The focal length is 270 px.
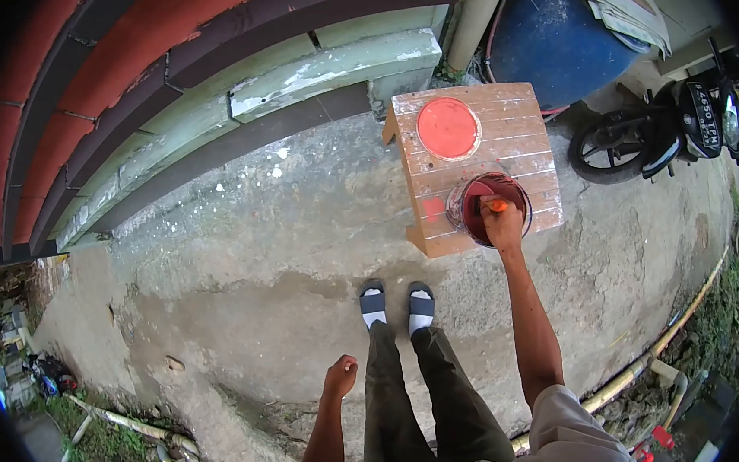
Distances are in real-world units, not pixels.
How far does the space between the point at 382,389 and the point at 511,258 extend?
0.51 m

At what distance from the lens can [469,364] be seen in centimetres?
113.4

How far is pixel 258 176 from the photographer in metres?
1.15

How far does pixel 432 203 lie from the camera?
674 millimetres

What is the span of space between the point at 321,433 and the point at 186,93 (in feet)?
2.94

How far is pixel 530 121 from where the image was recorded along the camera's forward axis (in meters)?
0.63

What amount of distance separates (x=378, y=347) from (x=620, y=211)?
1.51 m

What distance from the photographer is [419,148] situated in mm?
656

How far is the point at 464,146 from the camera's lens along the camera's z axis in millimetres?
648

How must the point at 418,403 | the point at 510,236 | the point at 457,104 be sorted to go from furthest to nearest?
the point at 418,403
the point at 457,104
the point at 510,236

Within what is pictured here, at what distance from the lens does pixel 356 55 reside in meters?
0.59

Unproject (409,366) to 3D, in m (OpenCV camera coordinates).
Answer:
(0.187, 0.646, 1.137)

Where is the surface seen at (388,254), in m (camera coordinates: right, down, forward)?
(0.084, 0.103, 1.150)

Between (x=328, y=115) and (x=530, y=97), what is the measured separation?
0.78m

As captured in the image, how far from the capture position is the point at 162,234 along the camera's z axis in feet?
3.95

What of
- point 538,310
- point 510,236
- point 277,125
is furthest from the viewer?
point 277,125

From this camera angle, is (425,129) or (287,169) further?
(287,169)

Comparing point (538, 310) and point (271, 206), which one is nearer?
point (538, 310)

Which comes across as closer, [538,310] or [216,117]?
[538,310]

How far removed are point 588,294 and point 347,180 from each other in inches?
56.22

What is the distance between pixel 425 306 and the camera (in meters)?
1.11

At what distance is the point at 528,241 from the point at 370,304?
2.648ft

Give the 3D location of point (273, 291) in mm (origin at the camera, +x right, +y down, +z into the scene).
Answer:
(-465, 291, 1199)
